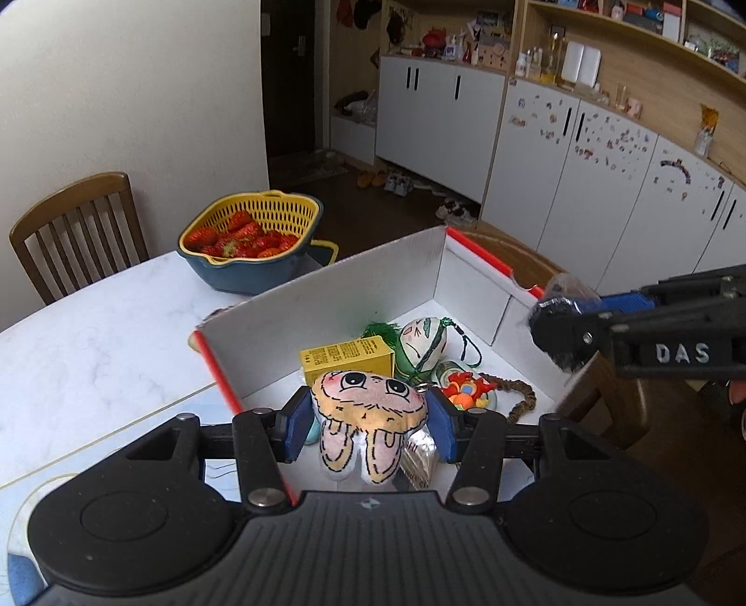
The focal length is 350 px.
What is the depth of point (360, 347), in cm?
28.0
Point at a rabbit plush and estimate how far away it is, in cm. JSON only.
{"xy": [369, 415], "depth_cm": 12.5}
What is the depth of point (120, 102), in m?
0.713
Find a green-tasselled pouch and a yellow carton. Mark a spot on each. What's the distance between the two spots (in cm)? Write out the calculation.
Green-tasselled pouch: pixel (422, 343), depth ≈ 31.3 cm
Yellow carton: pixel (345, 361), depth ≈ 26.5 cm
Offset in the image plane ≈ 6.7 cm
Depth offset = 31.3 - 26.5 = 4.8 cm
Straight-line distance = √(offset in the image plane² + depth offset²) = √(6.7² + 4.8²) = 8.2 cm
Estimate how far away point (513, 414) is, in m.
0.307
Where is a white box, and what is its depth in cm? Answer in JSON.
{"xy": [327, 303], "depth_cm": 32.3}
